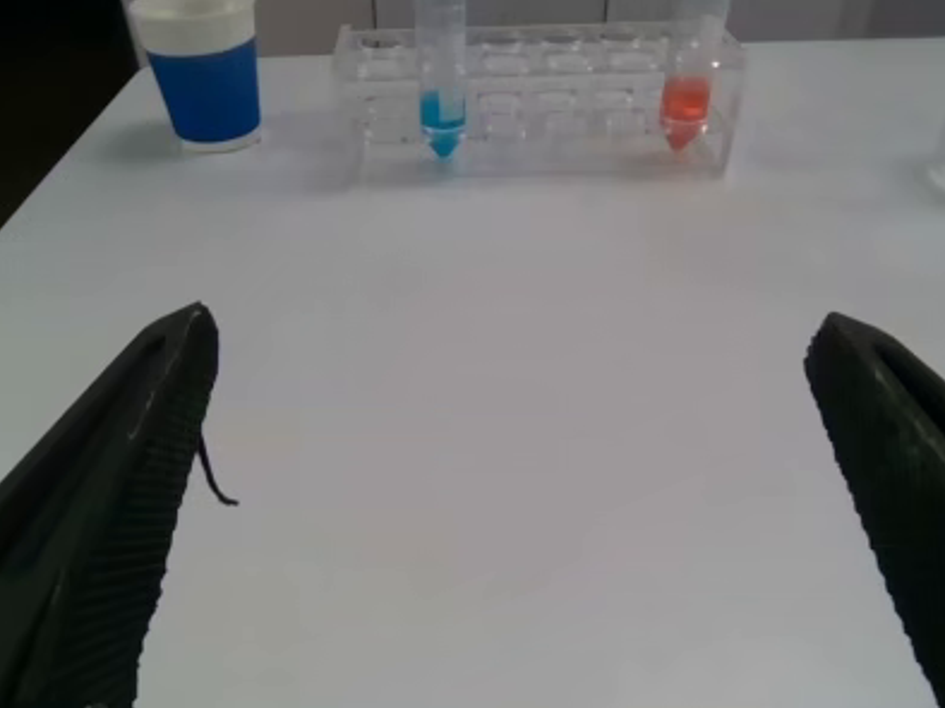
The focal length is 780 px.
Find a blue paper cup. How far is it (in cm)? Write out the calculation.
Location: (195, 20)
Opposite edges: (155, 70), (256, 64)
Size in pixels = √((256 - 155)² + (70 - 64)²) = 101 px
Real size ≈ 6.2 cm
Depth = focal length · real size / size in pixels = 780 · 6.2 / 101 = 47.9 cm
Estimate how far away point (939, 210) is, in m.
0.44
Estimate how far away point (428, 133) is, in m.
0.47
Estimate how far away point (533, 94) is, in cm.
45.5
